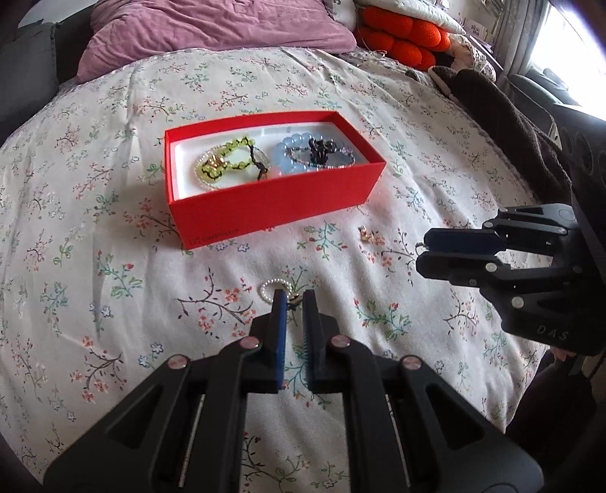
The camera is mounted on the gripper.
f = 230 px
Q: Find the distance between the spot at pixel (x=278, y=259) and the camera. I need it in cm.
A: Seen from the camera, the spot at pixel (x=278, y=259) lies at a depth of 17.9 cm.
Q: Can you tell how far the spot at pixel (x=279, y=354) is from the camera, in cm?
A: The spot at pixel (x=279, y=354) has a depth from the camera of 7.6 cm.
Q: I want to know how far the spot at pixel (x=183, y=117) is from the camera. I need it in cm.
A: The depth of the spot at pixel (x=183, y=117) is 25.5 cm.
Q: Depth reading at the spot at pixel (x=134, y=274), in cm?
A: The distance from the camera to the spot at pixel (x=134, y=274) is 14.8 cm.
Q: Check which of the spot at pixel (x=158, y=350) and the spot at pixel (x=126, y=80) is farther from the camera.
A: Of the spot at pixel (x=158, y=350) and the spot at pixel (x=126, y=80), the one farther from the camera is the spot at pixel (x=126, y=80).
